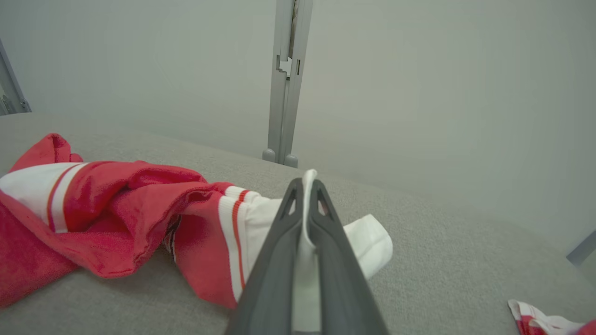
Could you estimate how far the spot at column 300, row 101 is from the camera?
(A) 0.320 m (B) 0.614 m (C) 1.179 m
(B)
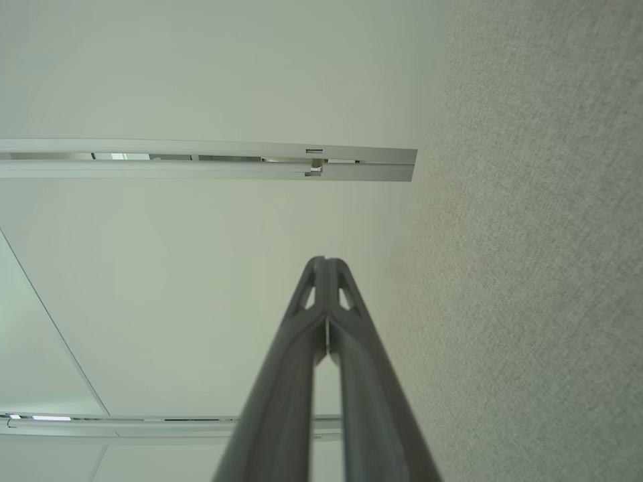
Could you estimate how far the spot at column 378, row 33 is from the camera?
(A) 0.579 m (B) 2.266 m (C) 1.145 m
(A)
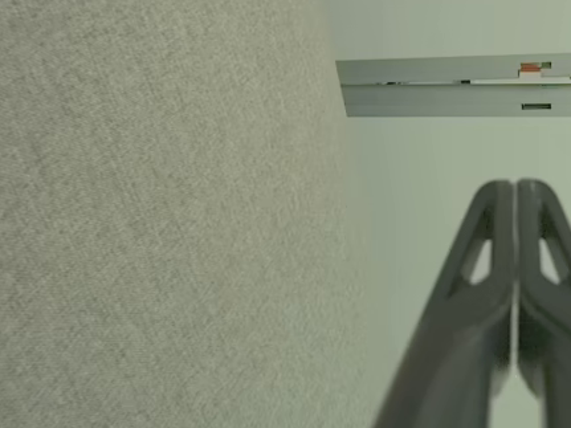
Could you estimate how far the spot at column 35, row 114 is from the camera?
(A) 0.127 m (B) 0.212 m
(B)
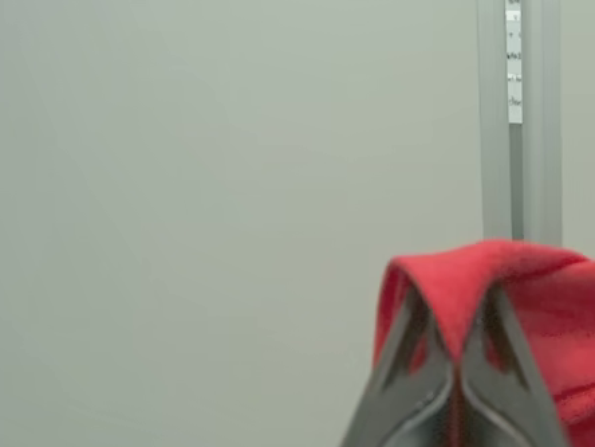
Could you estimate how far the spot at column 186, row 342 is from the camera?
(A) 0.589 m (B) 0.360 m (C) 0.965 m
(A)
